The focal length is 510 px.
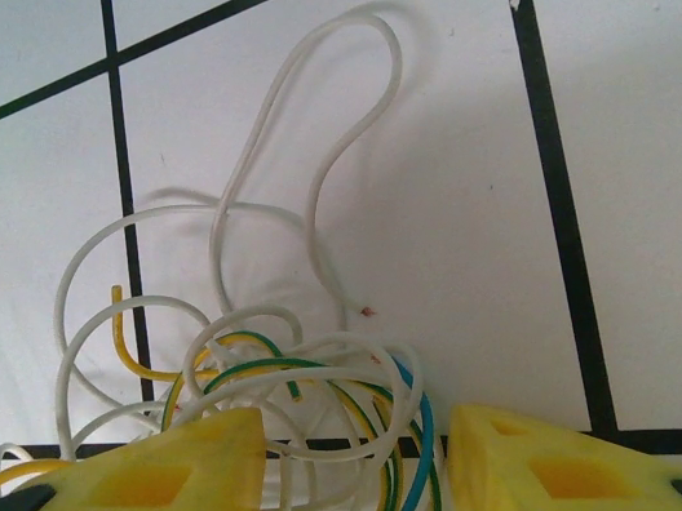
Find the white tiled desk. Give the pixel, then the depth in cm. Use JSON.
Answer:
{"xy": [655, 124], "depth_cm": 8.1}

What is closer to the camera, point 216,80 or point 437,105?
point 437,105

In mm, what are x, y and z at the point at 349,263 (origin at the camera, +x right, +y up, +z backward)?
(2, -2, -103)

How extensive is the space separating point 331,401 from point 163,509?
0.046 m

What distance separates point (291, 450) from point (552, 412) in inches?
1.96

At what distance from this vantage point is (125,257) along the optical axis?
13.0 cm

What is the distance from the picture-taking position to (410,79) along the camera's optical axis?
9.8 cm

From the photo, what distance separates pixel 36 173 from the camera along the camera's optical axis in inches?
5.72

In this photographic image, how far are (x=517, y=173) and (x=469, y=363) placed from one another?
0.035 meters

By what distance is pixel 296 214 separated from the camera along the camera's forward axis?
0.109m

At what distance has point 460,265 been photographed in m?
0.094

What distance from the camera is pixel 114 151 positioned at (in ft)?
0.434

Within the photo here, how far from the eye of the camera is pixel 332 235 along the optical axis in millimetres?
105

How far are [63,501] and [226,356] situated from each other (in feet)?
0.158

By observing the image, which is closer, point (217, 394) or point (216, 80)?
point (217, 394)

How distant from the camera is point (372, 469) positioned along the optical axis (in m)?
0.094

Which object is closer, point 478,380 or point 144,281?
point 478,380

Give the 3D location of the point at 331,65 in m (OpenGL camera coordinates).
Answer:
(-0.002, 0.040, -0.106)
